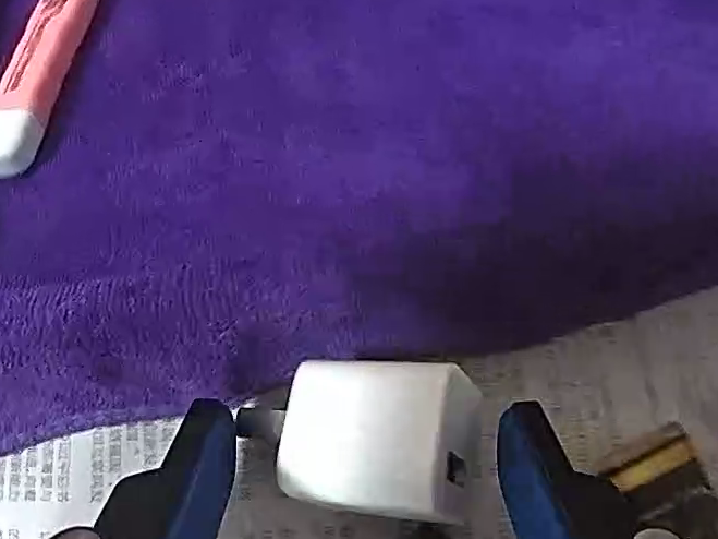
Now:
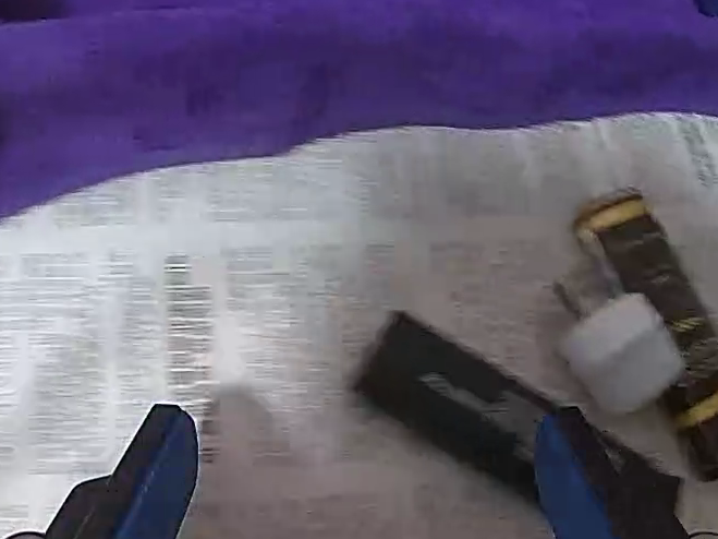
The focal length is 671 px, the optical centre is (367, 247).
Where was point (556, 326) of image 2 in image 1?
out of view
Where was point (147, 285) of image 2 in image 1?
out of view
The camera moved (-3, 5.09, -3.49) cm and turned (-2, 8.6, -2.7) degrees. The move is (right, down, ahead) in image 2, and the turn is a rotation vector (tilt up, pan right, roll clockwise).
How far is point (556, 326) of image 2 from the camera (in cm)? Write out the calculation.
Same point in image 1: out of view, so can't triangulate
Depth ≈ 16.1 cm
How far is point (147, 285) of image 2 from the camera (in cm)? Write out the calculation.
Same point in image 1: out of view, so can't triangulate
Depth ≈ 14.6 cm
